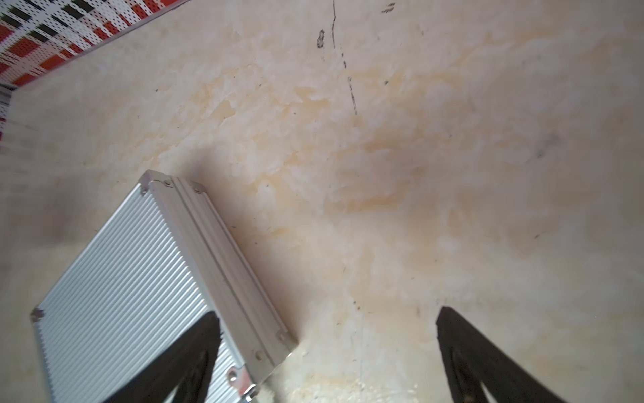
Quick one: depth of pixel (58, 190)? (in millimeters) Answer in a sentence. The distance from the camera to pixel (58, 190) is 365 mm.
At what distance from the camera does pixel (586, 143) appear? (in millimeters) Answer in a sentence. Pixel (586, 143) is at a depth of 169 mm.
does pixel (495, 118) sit further than 80 mm away from the lens yep
From this vantage point, how far off is pixel (498, 239)? (in millimeters) Answer in a sentence. In camera coordinates, pixel (498, 239) has a depth of 175 mm.
Find the distance between pixel (261, 367) and the camera. (in millimeters) Answer in a sentence. The distance from the camera to pixel (261, 367) is 169 mm.
For the log: distance between pixel (296, 187) and pixel (586, 143)? (in millimeters) Answer in a sentence. The actual distance between pixel (296, 187) and pixel (586, 143) is close to 236 mm.
